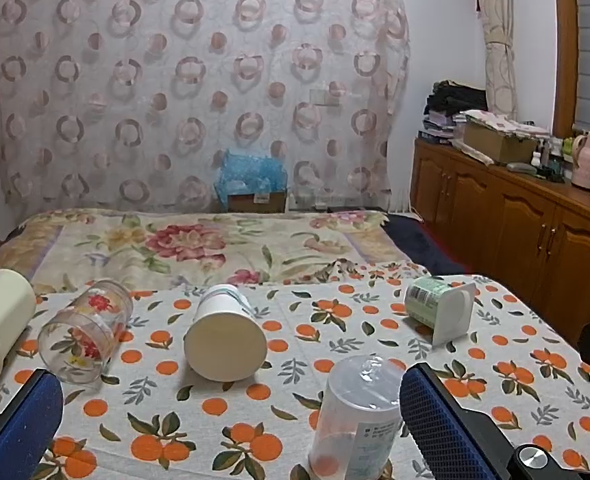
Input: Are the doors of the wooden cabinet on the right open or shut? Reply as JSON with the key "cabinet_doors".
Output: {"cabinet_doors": "shut"}
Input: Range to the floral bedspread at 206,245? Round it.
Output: 1.3 m.
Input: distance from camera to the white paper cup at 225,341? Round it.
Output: 0.3 m.
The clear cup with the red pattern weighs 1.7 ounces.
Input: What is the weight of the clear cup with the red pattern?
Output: 1.7 ounces
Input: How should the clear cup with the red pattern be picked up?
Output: Grip it gently around its sides, since it may be breakable.
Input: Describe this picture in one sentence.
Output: Several cups, some lying on their sides, are spread over a cloth printed with orange fruit and leaves, with a patterned curtain and a wooden cabinet behind.
